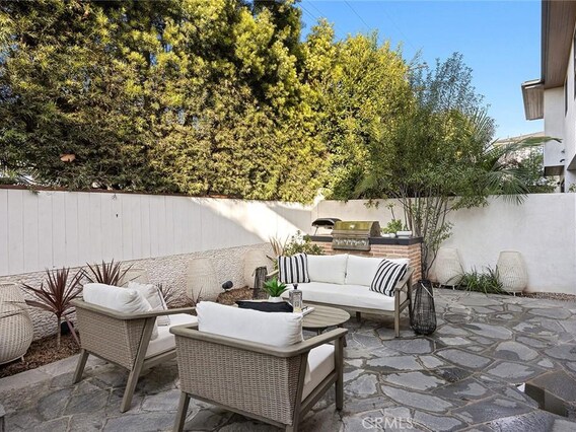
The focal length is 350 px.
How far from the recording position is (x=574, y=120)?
7.79 metres

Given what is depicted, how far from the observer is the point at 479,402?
9.22ft

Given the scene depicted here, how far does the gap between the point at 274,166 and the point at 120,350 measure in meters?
5.28

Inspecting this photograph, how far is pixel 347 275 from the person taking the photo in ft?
17.6

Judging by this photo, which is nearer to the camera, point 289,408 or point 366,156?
point 289,408

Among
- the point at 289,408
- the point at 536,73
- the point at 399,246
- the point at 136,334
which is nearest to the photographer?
the point at 289,408

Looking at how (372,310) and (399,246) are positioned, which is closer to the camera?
(372,310)

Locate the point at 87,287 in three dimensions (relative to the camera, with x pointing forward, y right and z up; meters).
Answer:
(3.29, -1.84, -0.66)

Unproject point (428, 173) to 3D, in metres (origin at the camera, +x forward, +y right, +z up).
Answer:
(6.86, 2.81, 0.84)

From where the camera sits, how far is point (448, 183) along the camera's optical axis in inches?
269

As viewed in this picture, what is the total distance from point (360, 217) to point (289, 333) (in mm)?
6911

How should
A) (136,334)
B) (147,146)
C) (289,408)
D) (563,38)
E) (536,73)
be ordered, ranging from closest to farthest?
(289,408) → (136,334) → (147,146) → (563,38) → (536,73)

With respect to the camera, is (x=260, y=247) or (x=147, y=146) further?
(x=260, y=247)

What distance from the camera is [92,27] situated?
15.5 ft

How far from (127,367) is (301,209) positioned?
6.36 metres

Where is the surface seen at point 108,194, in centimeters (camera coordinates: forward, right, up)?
(495, -249, 30)

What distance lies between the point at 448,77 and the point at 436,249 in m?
3.60

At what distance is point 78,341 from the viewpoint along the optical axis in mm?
3930

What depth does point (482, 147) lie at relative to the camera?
22.9ft

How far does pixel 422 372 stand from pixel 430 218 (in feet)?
15.9

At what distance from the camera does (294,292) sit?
151 inches

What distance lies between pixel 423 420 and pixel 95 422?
2.46 metres

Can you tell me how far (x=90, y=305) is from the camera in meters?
3.13
